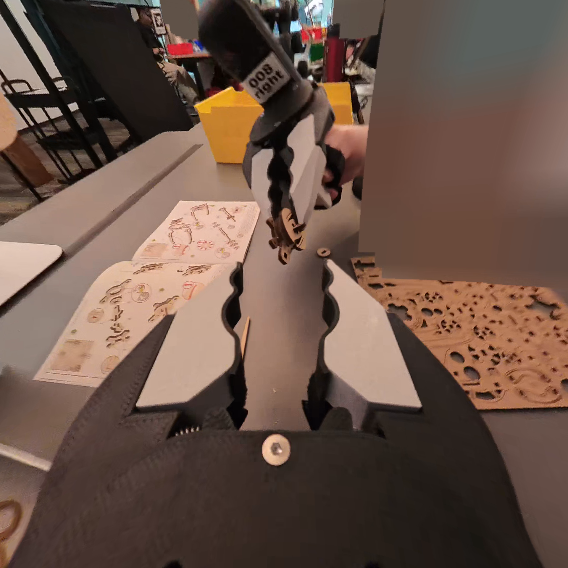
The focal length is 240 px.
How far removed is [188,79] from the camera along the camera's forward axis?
363.7 cm

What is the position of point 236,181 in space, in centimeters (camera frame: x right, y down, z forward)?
(-8.9, -19.1, 44.5)

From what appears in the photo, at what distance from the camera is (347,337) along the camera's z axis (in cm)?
8.2

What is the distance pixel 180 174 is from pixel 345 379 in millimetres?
532

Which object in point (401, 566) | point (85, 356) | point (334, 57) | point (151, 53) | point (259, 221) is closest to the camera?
point (401, 566)

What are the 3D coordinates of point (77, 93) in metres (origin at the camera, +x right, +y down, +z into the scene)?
(-1.467, -1.356, 1.697)

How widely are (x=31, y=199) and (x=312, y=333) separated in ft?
9.67

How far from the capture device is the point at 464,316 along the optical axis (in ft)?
0.71

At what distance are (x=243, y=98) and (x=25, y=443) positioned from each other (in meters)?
0.70

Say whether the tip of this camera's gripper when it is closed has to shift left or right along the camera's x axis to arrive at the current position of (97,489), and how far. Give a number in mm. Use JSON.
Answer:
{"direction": "left", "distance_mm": 37}

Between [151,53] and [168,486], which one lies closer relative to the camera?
[168,486]

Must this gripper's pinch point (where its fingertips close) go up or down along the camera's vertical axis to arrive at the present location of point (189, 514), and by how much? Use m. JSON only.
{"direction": "down", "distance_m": 0.055}

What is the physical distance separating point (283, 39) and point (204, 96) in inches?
140.93

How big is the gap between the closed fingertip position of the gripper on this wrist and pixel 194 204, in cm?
30.3

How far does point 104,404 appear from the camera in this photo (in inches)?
2.48

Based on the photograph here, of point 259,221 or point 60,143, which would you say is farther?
point 60,143

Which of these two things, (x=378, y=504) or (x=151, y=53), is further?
(x=151, y=53)

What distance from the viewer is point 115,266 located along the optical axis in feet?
0.88

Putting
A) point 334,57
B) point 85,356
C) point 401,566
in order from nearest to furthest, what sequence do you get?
point 401,566
point 85,356
point 334,57

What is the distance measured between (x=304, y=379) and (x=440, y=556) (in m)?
0.15

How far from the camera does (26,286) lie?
0.28m

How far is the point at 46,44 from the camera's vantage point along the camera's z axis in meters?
1.63

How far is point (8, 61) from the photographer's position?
298.5cm

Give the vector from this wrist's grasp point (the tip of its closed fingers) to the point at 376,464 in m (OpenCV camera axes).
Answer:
(0.019, 0.050, -0.105)

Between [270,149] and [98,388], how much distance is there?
0.705 feet

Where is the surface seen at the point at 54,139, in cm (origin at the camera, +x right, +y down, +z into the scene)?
(-173.9, -109.9, 180.9)

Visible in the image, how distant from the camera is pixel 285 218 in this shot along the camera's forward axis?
0.519 ft
